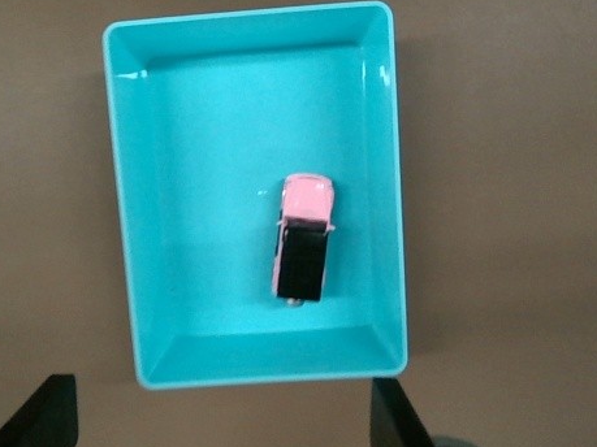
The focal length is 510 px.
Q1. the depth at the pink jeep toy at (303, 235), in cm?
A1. 48.0 centimetres

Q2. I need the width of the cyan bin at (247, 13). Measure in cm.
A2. 24.3 centimetres

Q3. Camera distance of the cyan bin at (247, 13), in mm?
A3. 411 millimetres

